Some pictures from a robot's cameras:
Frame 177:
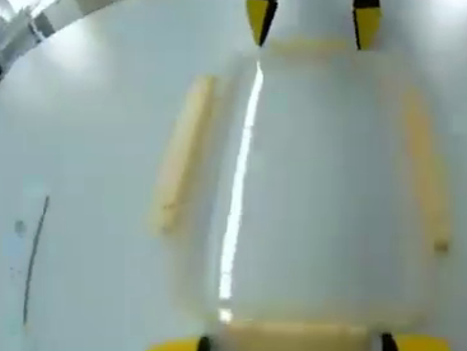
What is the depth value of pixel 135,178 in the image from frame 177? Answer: 7.2 in
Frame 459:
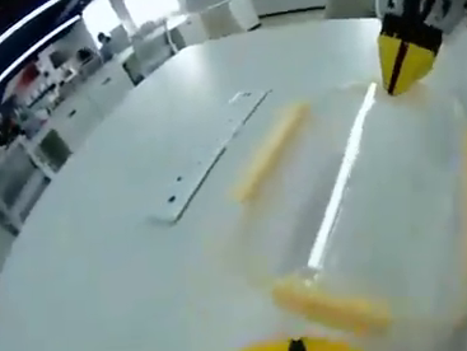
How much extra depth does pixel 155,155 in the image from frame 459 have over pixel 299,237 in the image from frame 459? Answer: 8.4 in
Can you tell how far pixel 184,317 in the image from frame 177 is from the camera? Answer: 5.0 in
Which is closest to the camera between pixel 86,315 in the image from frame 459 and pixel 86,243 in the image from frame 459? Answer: Pixel 86,315 in the image from frame 459
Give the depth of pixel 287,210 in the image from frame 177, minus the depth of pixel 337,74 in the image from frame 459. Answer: -10.2 in
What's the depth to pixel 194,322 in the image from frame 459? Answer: 8.1 in
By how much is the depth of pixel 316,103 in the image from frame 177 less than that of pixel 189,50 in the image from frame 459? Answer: 31.5 in
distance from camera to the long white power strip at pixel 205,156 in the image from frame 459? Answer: 14.4 in
